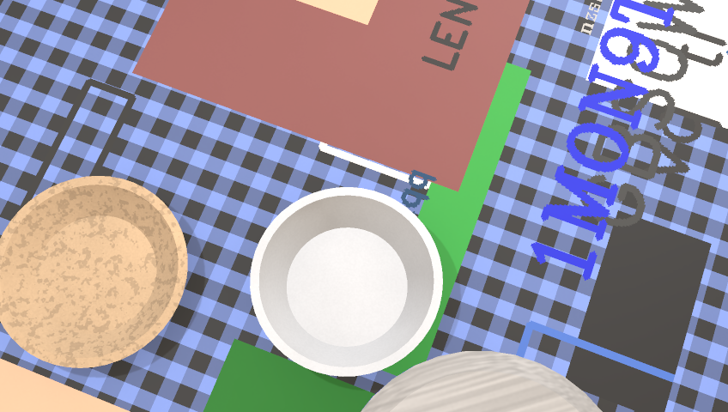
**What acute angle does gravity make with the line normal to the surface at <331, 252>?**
Around 0 deg

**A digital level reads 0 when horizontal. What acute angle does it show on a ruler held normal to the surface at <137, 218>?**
Around 52 deg

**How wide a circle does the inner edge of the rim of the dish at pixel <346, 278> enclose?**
Around 0.056 meters

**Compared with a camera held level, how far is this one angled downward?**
Around 73 deg

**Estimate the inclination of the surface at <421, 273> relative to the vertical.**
Around 35 deg

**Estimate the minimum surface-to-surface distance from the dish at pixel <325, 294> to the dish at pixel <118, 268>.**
Around 0.022 meters

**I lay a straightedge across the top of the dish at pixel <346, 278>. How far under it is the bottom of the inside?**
Around 0.012 meters

